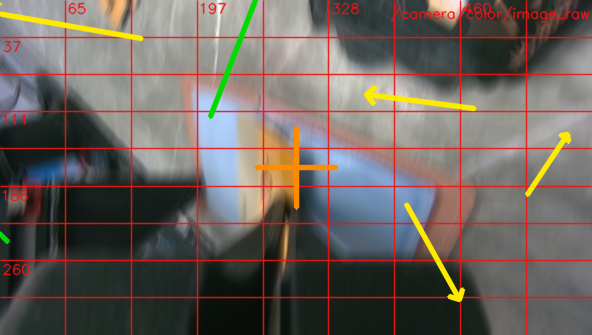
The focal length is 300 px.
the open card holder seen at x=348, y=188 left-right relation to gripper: Right.
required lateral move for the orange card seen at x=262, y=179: Left.
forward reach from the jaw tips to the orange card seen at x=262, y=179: 2 centimetres.
